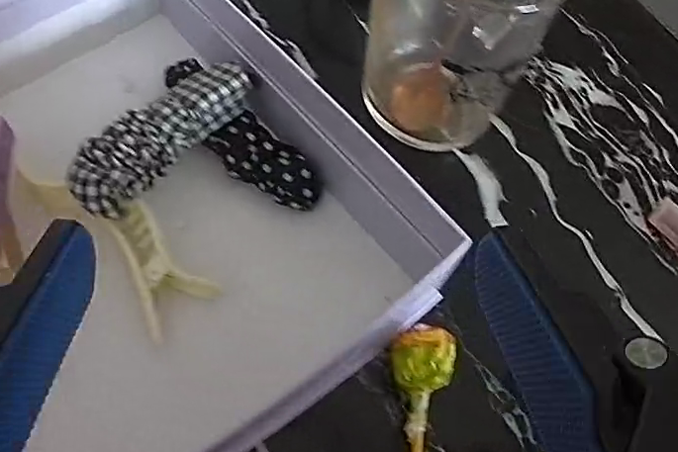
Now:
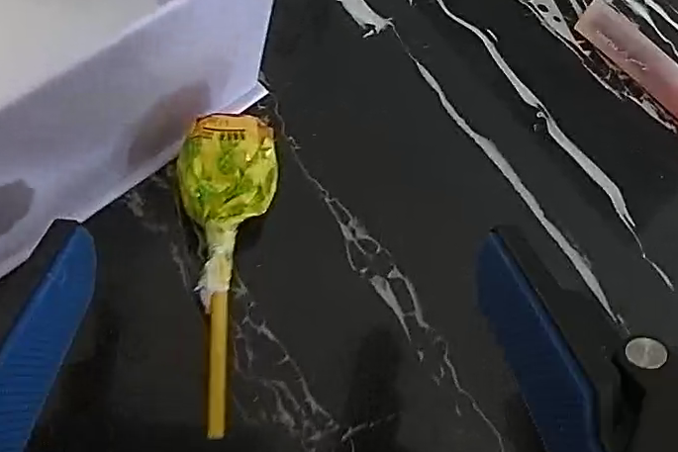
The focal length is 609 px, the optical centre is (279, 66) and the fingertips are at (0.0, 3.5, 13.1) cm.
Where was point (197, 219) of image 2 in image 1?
[404, 389]
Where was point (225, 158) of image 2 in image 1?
[427, 358]
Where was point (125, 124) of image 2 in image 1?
[371, 345]
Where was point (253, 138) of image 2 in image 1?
[444, 345]
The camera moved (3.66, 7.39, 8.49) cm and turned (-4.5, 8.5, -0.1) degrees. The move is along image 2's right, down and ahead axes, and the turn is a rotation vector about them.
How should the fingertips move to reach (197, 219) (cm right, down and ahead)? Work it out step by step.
In image 1: (404, 389)
Lens distortion: too large to triangulate
Depth ≈ 14.1 cm
Right of the camera = (x − centre x) × depth / focal length = (197 − 279) × 14.1 / 609 = -1.9 cm
Down from the camera = (y − centre y) × depth / focal length = (219 − 66) × 14.1 / 609 = 3.5 cm
From the fingertips = (right, down, depth) − fingertips = (-1.9, 3.5, 14.1) − (0.0, 3.5, 13.1) = (-1.9, 0.0, 1.0) cm
If I closed now, would that point be between the fingertips? maybe
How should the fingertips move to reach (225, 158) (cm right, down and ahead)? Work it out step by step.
In image 1: (427, 358)
Lens distortion: too large to triangulate
Depth ≈ 13.8 cm
Right of the camera = (x − centre x) × depth / focal length = (225 − 279) × 13.8 / 609 = -1.2 cm
Down from the camera = (y − centre y) × depth / focal length = (158 − 66) × 13.8 / 609 = 2.1 cm
From the fingertips = (right, down, depth) − fingertips = (-1.2, 2.1, 13.8) − (0.0, 3.5, 13.1) = (-1.2, -1.4, 0.7) cm
If I closed now, would that point be between the fingertips? maybe
